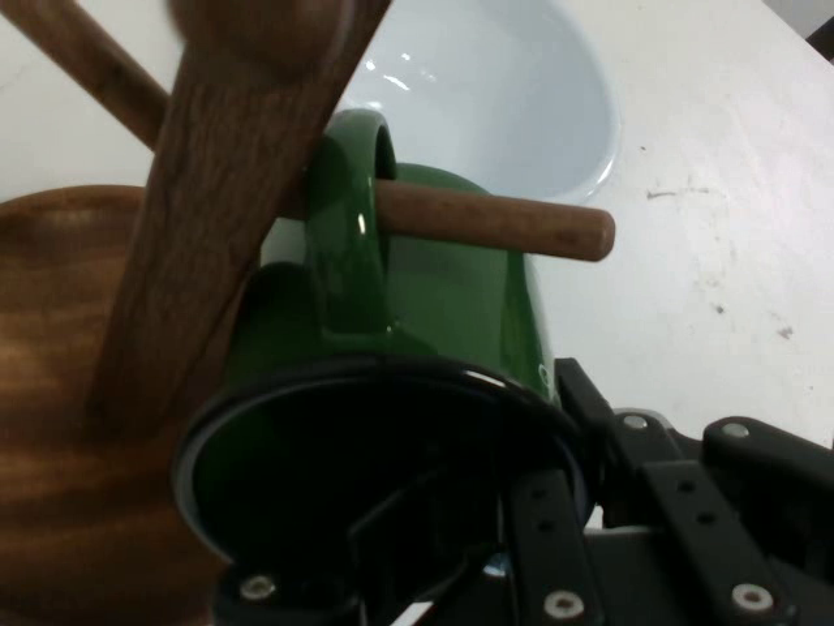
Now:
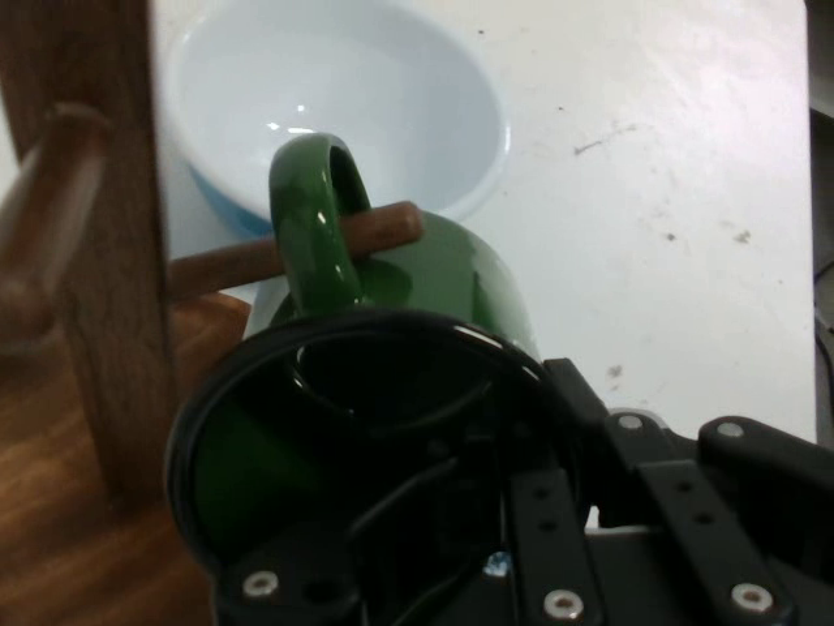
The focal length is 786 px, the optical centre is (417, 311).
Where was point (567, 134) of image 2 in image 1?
[644, 176]
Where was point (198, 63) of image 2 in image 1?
out of view
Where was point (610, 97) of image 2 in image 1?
[692, 153]
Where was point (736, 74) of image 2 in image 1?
[810, 173]
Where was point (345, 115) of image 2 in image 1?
[444, 81]
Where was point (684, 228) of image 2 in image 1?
[734, 306]
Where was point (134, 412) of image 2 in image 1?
[185, 312]
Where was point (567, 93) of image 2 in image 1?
[653, 136]
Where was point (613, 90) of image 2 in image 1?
[695, 148]
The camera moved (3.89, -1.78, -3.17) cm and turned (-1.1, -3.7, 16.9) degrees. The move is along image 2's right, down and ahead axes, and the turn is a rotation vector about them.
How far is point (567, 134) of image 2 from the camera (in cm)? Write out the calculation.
Same point in image 1: (644, 176)
Lens distortion: small
Without the rotation = (644, 176) rotated by (1.1, 3.7, -16.9) degrees = (648, 89)
Shift in x = 648 − 567 = 81 px
Pixels from centre = 648 − 417 = 231 px
Depth = (focal length × move right − pixels from centre × move ahead) / shift = (786 × 3.89 − 231 × (-3.17)) / 81 = (3057.54 − (-732.27)) / 81 = 3789.81 / 81 = 46.8 cm
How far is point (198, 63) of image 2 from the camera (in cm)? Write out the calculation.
Same point in image 1: out of view, so can't triangulate
Depth ≈ 33.6 cm
